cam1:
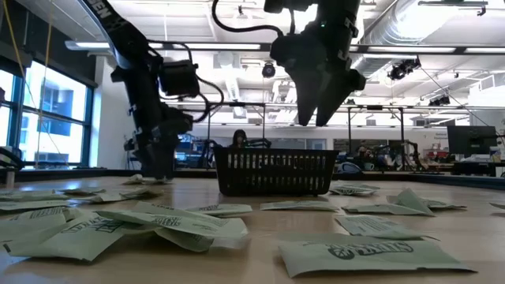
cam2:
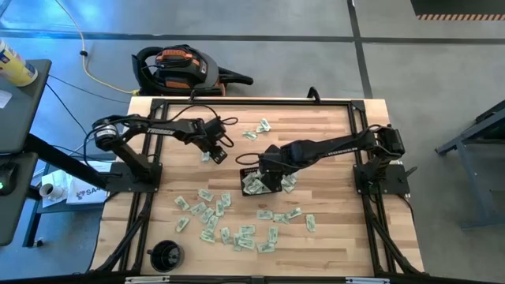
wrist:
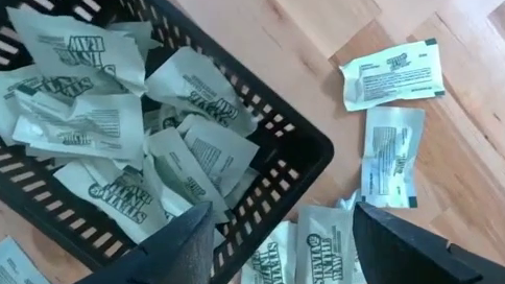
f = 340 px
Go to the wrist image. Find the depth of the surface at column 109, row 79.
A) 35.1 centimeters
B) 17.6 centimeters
B) 17.6 centimeters
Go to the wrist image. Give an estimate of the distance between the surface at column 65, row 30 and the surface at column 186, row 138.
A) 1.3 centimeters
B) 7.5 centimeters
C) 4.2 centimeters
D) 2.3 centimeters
B) 7.5 centimeters
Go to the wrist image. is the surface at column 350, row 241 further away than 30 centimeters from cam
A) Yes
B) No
B) No
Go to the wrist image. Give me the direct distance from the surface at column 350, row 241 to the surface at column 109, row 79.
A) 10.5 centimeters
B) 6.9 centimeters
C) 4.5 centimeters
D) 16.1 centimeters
D) 16.1 centimeters
